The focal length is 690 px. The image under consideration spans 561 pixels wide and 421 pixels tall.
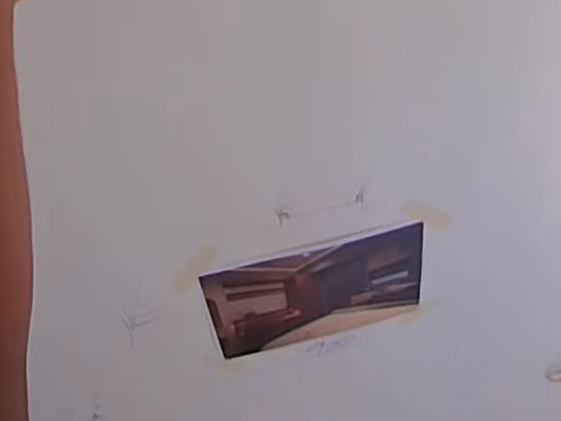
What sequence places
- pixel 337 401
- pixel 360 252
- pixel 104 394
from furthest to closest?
pixel 337 401, pixel 104 394, pixel 360 252

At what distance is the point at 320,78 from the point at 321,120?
0.047 m

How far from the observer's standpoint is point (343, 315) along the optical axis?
0.969 meters

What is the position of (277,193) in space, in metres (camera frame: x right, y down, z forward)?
(-0.003, -0.020, 0.793)

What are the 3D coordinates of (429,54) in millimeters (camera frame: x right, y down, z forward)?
(175, -183, 795)

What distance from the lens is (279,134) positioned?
78.0cm

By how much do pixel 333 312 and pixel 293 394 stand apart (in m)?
0.208

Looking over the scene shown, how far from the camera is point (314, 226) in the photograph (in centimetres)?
81.5

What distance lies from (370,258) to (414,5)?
1.048ft

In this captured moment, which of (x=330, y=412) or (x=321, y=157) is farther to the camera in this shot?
(x=330, y=412)

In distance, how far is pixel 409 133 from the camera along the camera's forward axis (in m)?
0.817

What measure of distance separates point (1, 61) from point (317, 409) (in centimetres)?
78.9

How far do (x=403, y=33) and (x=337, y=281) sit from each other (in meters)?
0.329

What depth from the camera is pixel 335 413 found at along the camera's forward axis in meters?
1.081

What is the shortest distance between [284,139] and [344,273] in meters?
0.215

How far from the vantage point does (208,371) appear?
105.2cm

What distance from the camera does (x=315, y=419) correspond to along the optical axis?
3.563 feet

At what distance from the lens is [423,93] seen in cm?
80.3

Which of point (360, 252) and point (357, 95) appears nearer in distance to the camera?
point (357, 95)

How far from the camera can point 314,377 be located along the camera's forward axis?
1086 mm

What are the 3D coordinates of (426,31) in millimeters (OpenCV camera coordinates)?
(167, -206, 781)

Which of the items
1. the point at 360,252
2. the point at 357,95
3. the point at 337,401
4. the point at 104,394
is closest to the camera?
the point at 357,95

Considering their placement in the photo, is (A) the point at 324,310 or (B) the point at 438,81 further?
(A) the point at 324,310
